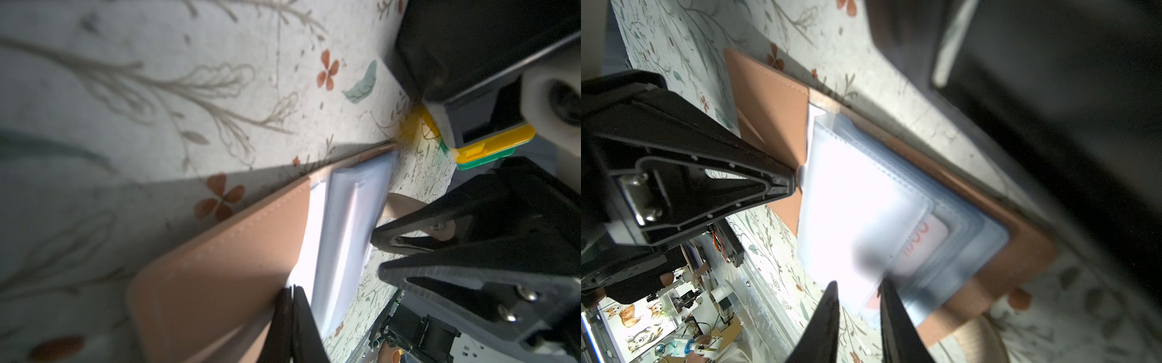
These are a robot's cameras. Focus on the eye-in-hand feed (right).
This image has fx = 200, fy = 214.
What planar nudge makes the fingers point straight at the red credit card at <923, 245>? Use centimeters. Roughly is fine.
=> 2 to the right / 3 up
